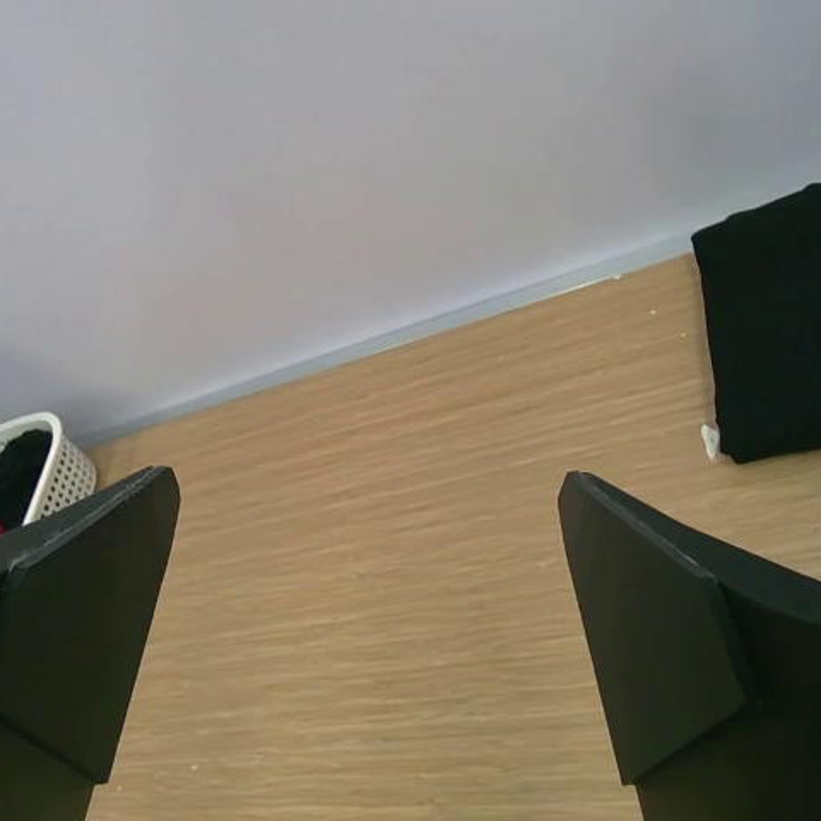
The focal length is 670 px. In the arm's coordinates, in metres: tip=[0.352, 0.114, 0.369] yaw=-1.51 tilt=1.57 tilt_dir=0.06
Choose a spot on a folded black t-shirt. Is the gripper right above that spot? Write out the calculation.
Folded black t-shirt: at (818, 315)
Going straight down, the gripper lands at: (668, 781)
Error right in the picture ≈ 0.176 m
Error up in the picture ≈ 0.255 m
Picture right, in the arm's axes = (cos(yaw), sin(yaw)) = (cos(-1.51), sin(-1.51)) = (0.061, -0.998)
Picture up, in the arm's axes = (-sin(yaw), cos(yaw)) = (0.998, 0.061)
Move = error right × picture right + error up × picture up = 0.176 × (0.061, -0.998) + 0.255 × (0.998, 0.061) = (0.265, -0.160) m
Goal = tip + move = (0.352, 0.114) + (0.265, -0.160) = (0.617, -0.046) m
Length of the move = √(0.265² + (-0.160)²) = 0.310 m
Lined up (within 0.02 m)? 0.310 ≥ 0.02, so no
